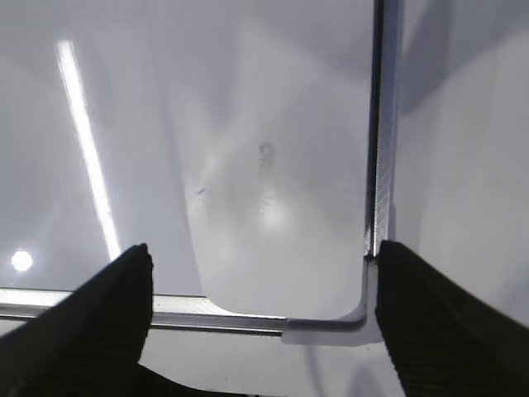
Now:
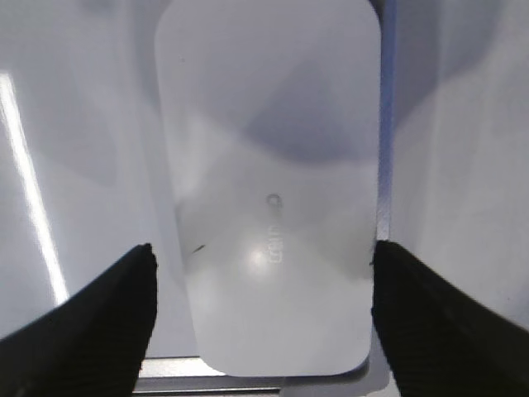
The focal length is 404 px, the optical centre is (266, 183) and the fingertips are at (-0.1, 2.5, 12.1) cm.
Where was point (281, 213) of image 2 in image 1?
[274, 164]
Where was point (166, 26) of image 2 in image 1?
out of view
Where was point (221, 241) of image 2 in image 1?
[221, 187]
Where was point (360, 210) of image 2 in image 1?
[352, 168]
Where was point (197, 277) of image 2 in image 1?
[200, 219]
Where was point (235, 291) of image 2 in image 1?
[235, 235]
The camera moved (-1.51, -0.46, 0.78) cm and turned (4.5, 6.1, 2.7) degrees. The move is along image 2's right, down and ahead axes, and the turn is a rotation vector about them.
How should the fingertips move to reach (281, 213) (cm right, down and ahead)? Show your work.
Match in image 1: (274, 164)
Lens distortion: small
Without the rotation = (274, 164) rotated by (-4.5, -6.1, -2.7) degrees = (231, 196)
Disparity in x = 231 - 281 = -50 px
Pixels from centre = 231 - 266 = -35 px
Depth = (focal length × move right - pixels from centre × move ahead) / disparity = (404 × (-1.51) - (-35) × 0.78) / (-50) = (-610.04 - (-27.3)) / (-50) = -582.74 / (-50) = 11.7 cm
Right of the camera = (x - centre x) × depth / focal length = (281 - 266) × 11.7 / 404 = 0.4 cm
Down from the camera = (y - centre y) × depth / focal length = (213 - 183) × 11.7 / 404 = 0.9 cm
Offset = (right, down, depth) - fingertips = (0.4, 0.9, 11.7) - (-0.1, 2.5, 12.1) = (0.5, -1.6, -0.4) cm
Between the fingers? maybe
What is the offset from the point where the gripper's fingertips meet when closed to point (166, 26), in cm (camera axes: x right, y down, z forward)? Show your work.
Match in image 1: out of view, so can't triangulate
Depth by eye ≈ 10.9 cm
Right of the camera = (x - centre x) × depth / focal length = (166 - 266) × 10.9 / 404 = -2.7 cm
Down from the camera = (y - centre y) × depth / focal length = (26 - 183) × 10.9 / 404 = -4.2 cm
Offset = (right, down, depth) - fingertips = (-2.7, -4.2, 10.9) - (-0.1, 2.5, 12.1) = (-2.6, -6.7, -1.2) cm
Between the fingers? no
